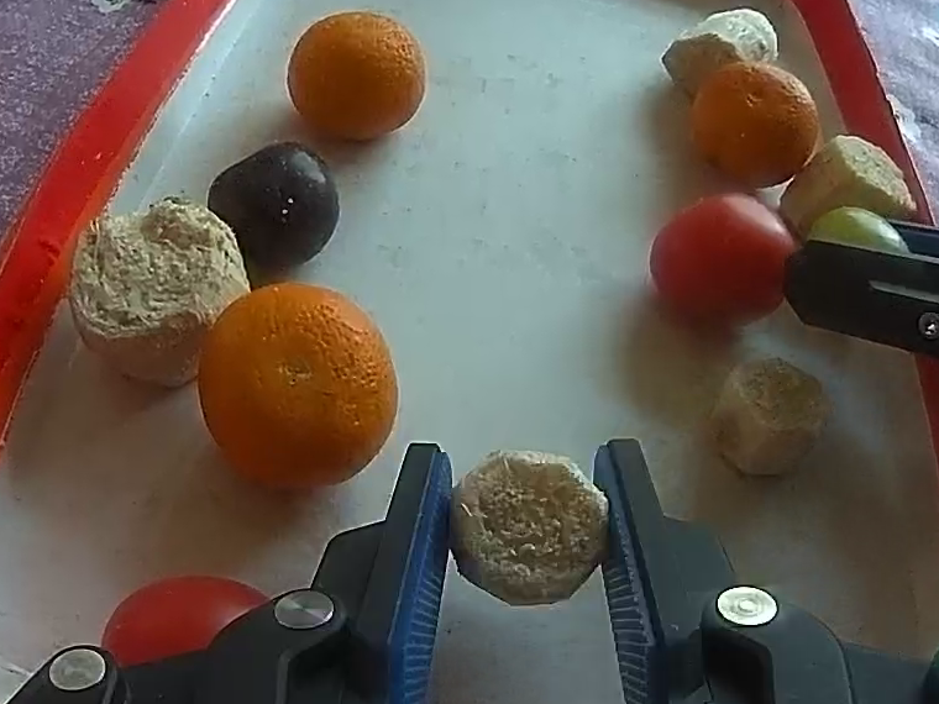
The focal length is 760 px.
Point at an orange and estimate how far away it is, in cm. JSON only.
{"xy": [300, 398], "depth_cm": 11.7}
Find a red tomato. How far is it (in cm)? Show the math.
Pixel: (719, 253)
Edge pixels: (705, 323), (736, 194)
Size in pixels = √((736 - 705)² + (323 - 194)²) = 133 px
Physical size ≈ 3.1 cm
Distance from the camera = focal length · physical size / size in pixels = 760 · 3.1 / 133 = 17.7 cm
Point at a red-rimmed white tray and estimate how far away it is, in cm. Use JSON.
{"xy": [493, 236], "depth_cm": 18.5}
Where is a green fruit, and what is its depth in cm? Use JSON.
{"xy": [850, 225], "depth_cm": 16.1}
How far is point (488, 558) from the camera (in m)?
0.10
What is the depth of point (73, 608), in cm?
11.0
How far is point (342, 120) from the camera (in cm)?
18.2
